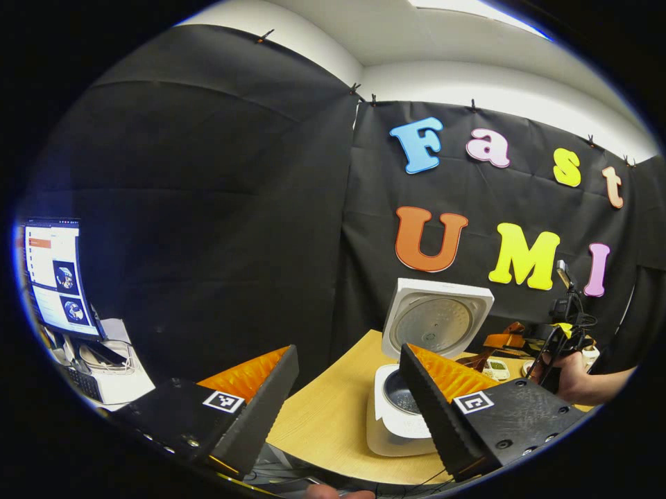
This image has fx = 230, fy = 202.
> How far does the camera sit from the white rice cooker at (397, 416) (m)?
Looks like 0.287 m.
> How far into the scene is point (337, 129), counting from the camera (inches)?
I'd say 37.0 in.
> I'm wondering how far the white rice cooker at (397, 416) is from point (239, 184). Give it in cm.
83.3 cm or so.
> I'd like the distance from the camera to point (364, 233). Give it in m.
1.041 m or so.
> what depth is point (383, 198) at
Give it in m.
Somewhere near 1.017 m.
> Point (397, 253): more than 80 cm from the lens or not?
Yes.
